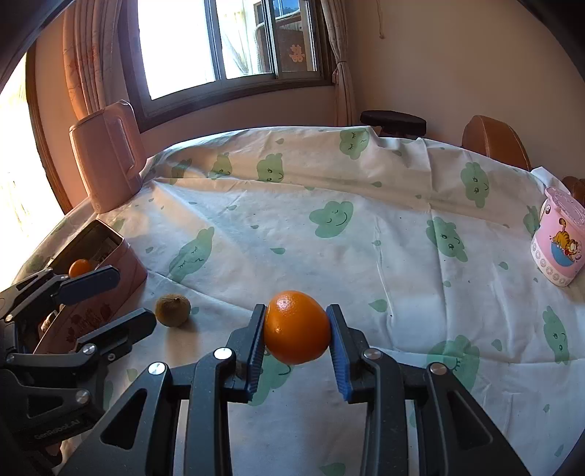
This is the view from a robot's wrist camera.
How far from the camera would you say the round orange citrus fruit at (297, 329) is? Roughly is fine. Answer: About 4 in
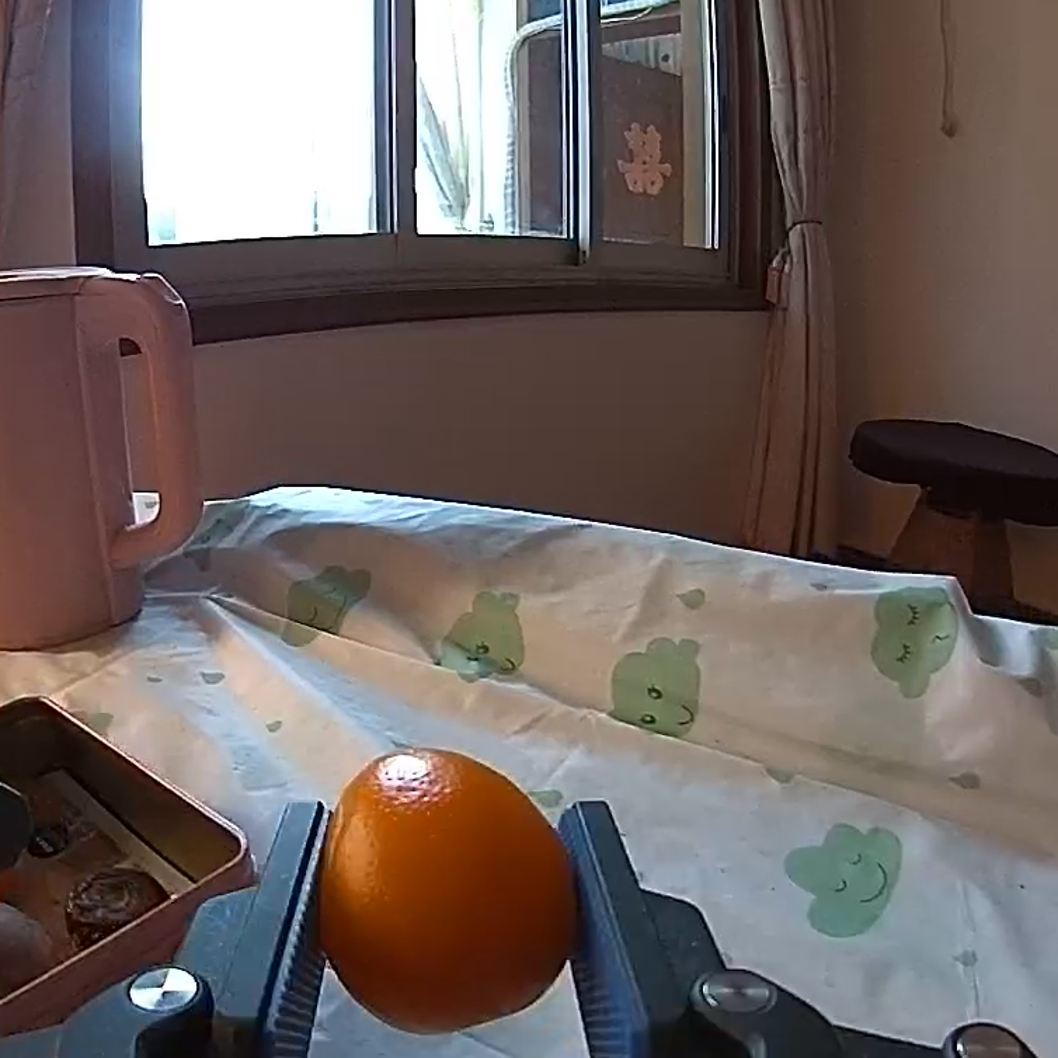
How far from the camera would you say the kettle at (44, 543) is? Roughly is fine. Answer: About 18 in
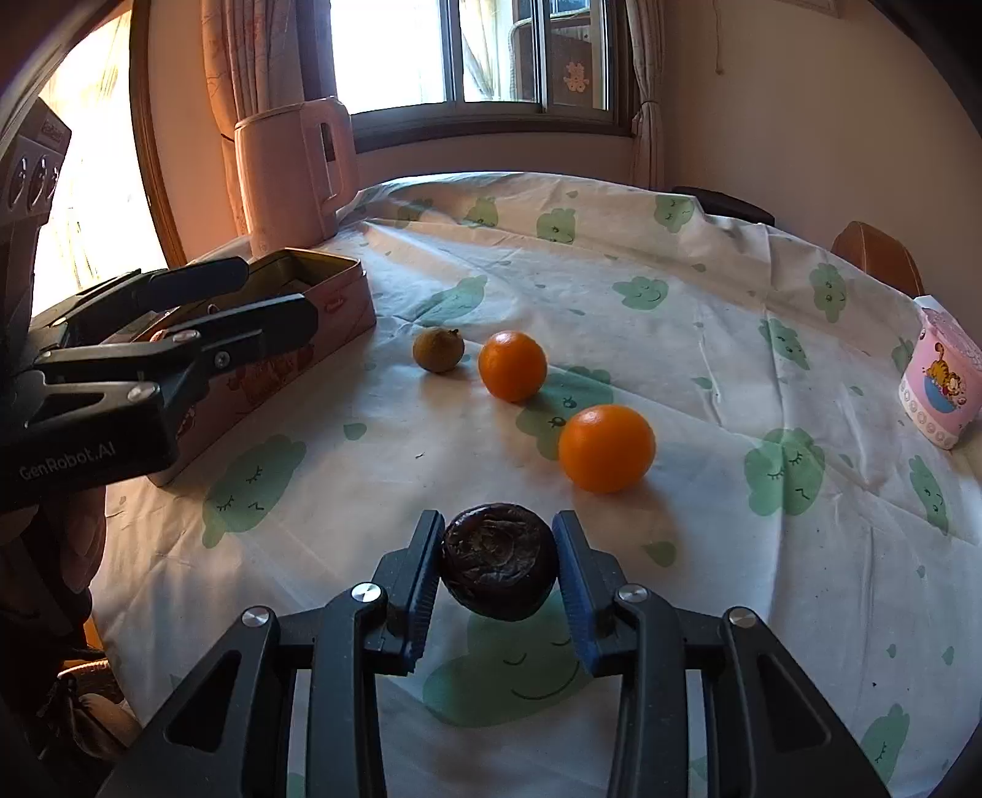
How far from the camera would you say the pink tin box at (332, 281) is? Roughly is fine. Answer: About 8 in
